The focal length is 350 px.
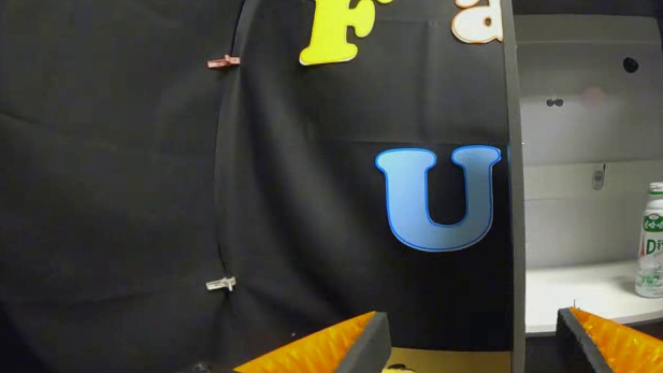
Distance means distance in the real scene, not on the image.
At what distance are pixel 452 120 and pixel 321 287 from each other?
0.623 metres

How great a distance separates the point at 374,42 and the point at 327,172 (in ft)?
1.370

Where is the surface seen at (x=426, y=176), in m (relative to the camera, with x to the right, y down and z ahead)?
(0.227, -0.026, 0.804)

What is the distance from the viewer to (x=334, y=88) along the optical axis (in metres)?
0.903

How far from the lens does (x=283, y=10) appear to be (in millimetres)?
977

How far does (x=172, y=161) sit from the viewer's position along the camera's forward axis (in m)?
0.855

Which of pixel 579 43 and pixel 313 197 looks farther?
pixel 313 197

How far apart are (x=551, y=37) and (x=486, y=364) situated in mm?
893

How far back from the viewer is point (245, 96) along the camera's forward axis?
1005 millimetres

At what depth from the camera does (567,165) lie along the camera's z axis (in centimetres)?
54.0

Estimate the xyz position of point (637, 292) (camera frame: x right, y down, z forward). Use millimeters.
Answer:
(432, 209, 343)

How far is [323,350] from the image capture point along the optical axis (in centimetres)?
12.2

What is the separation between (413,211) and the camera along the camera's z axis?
82.6 cm

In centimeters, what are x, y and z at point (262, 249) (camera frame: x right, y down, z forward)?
(-21.2, 20.7, 99.2)

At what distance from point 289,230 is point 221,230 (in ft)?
0.701

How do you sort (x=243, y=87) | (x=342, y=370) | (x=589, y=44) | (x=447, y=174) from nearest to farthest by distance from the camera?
(x=342, y=370), (x=589, y=44), (x=447, y=174), (x=243, y=87)

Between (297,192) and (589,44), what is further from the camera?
(297,192)

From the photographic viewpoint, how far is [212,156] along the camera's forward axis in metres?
0.985

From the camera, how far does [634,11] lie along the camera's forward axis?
1.299ft

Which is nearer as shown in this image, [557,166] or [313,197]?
[557,166]

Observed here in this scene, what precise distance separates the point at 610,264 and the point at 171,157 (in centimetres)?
106.3

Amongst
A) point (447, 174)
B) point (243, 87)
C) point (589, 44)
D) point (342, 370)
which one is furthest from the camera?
point (243, 87)

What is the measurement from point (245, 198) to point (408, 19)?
0.734 m
